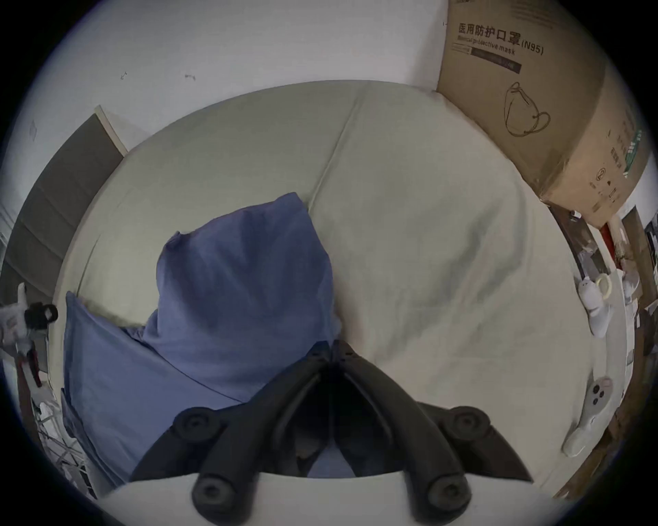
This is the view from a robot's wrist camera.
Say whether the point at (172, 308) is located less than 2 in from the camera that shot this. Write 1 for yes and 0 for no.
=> 0
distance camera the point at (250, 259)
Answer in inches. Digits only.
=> 6.3
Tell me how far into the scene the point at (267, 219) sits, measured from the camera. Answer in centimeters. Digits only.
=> 17.5
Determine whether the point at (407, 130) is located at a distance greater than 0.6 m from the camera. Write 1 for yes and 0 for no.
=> 0
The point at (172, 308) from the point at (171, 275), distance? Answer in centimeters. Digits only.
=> 3.2
